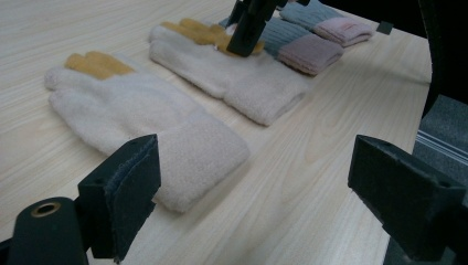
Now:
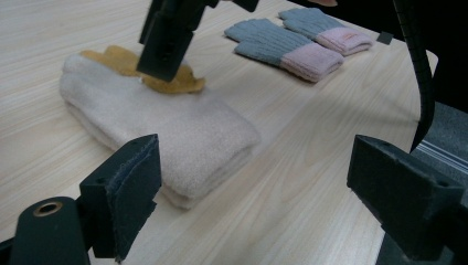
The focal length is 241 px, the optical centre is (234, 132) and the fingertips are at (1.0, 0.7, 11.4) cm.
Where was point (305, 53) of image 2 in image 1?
[303, 45]
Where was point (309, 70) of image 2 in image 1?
[308, 62]
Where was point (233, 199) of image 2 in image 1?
[231, 201]
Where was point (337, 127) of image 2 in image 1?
[338, 121]
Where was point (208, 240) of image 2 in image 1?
[204, 245]
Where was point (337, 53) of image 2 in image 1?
[336, 44]
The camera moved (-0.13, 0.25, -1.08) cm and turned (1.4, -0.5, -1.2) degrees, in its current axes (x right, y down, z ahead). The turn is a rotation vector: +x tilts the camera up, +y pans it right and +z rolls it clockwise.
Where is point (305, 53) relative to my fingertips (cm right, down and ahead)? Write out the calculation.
Same point in image 1: (303, 45)
Lens distortion: small
With the camera's turn undone = (303, 45) rotated by (-1.4, 0.5, 1.2) degrees = (306, 53)
Disparity in x = 306 - 305 = 1 px, too small to triangulate
Depth by eye ~ 29.9 cm
Right of the camera = (x - centre x) * depth / focal length = (305 - 234) * 29.9 / 241 = 8.8 cm
Down from the camera = (y - centre y) * depth / focal length = (53 - 132) * 29.9 / 241 = -9.8 cm
Offset = (right, down, depth) - fingertips = (8.8, -9.8, 29.9) - (1.0, 0.7, 11.4) = (7.8, -10.5, 18.5) cm
Between the fingers? no
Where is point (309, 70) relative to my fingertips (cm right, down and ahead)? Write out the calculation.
Same point in image 1: (308, 62)
Lens distortion: small
With the camera's turn undone = (308, 62) rotated by (-1.4, 0.5, 1.2) degrees = (311, 70)
Disparity in x = 311 - 309 = 2 px, too small to triangulate
Depth by eye ~ 27.1 cm
Right of the camera ~ 8.6 cm
Down from the camera ~ -7.1 cm
Offset = (right, down, depth) - fingertips = (8.6, -7.1, 27.1) - (1.0, 0.7, 11.4) = (7.6, -7.8, 15.7) cm
Between the fingers? no
